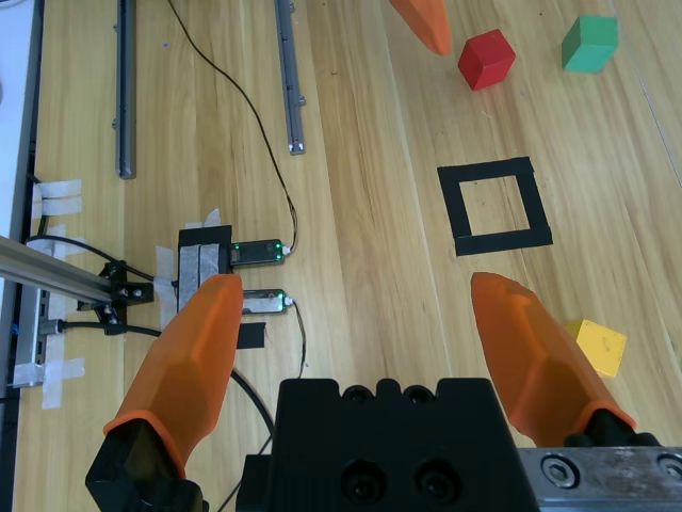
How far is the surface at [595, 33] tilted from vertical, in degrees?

89

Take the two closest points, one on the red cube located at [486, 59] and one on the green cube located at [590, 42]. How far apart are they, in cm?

7

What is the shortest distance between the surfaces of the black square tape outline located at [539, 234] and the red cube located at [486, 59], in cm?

8

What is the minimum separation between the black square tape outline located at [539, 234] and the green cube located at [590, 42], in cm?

12

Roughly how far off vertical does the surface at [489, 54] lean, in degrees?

88

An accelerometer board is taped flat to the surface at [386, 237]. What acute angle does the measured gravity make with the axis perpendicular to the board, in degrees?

0

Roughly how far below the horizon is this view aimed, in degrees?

74

